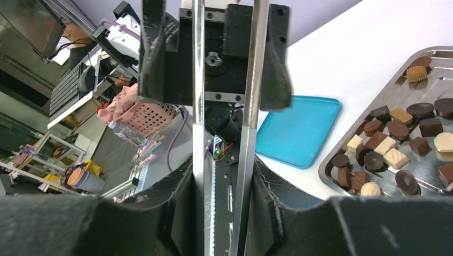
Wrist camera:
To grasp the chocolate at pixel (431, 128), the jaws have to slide right.
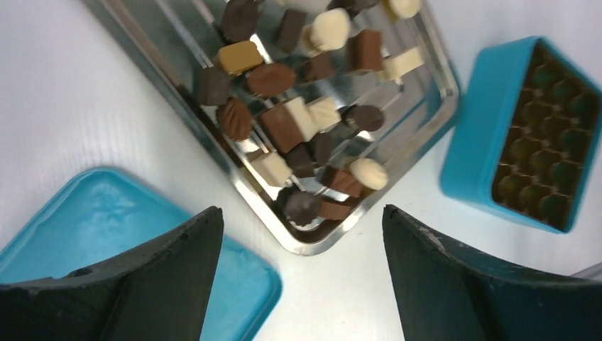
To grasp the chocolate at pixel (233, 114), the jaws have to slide left.
